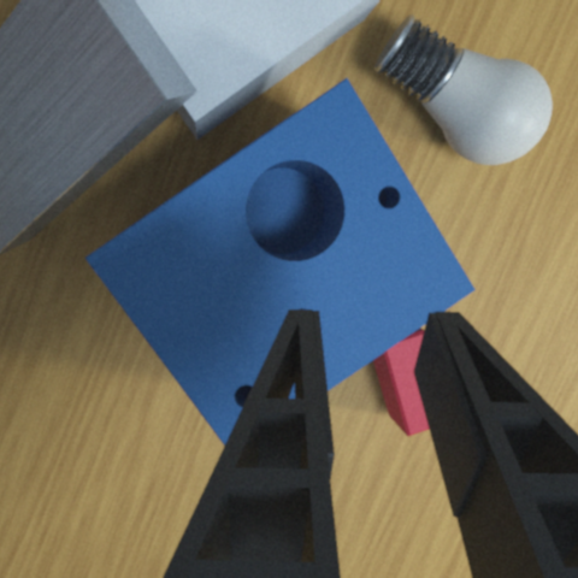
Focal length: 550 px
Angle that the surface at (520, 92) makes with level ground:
12 degrees
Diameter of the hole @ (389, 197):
0.8 centimeters
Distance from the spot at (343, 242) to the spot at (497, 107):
9.1 centimeters
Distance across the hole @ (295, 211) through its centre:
3.3 centimeters
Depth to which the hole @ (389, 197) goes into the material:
1.4 centimeters
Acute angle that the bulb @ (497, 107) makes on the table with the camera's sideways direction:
31 degrees
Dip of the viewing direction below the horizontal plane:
78 degrees
